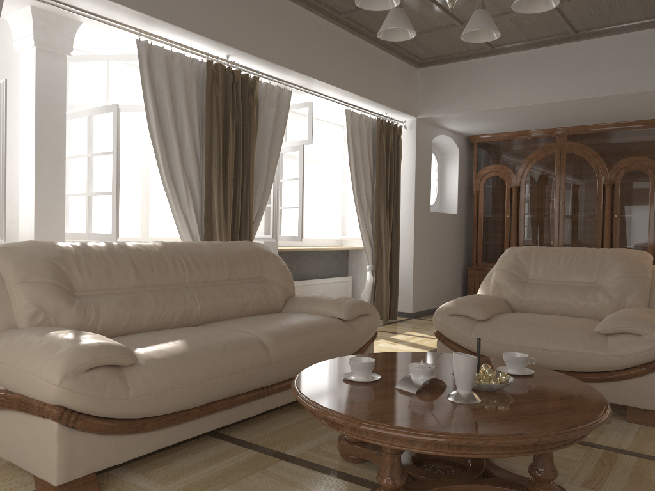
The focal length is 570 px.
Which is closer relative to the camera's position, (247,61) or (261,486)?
(261,486)

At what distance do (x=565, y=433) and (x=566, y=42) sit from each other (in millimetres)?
4854

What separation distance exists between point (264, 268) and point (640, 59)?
4.03 metres

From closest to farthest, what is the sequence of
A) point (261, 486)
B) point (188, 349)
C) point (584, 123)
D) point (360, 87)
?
point (261, 486) → point (188, 349) → point (360, 87) → point (584, 123)

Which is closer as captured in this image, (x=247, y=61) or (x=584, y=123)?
(x=247, y=61)

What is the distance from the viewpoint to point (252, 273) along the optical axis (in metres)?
3.52

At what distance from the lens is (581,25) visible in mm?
5169

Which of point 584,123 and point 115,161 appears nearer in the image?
point 115,161

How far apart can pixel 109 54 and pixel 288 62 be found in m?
1.39

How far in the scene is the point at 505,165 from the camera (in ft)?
24.1

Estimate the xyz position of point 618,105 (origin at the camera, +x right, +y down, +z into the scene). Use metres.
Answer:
(2.93, -1.41, 5.71)

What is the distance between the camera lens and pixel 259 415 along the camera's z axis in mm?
2962

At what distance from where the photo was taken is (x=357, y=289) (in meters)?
6.96

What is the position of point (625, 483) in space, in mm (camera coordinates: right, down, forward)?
(1171, 935, 2227)

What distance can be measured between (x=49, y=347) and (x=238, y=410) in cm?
92

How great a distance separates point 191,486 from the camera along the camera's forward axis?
6.99 ft

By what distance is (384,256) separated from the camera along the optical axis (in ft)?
19.9

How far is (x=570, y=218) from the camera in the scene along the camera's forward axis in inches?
270

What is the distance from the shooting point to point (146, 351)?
7.54ft

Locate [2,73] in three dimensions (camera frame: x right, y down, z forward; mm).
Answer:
(-2124, -1128, 3711)

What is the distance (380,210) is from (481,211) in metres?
2.07

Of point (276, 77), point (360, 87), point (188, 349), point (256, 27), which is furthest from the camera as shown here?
point (360, 87)

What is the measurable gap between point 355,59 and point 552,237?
340 cm
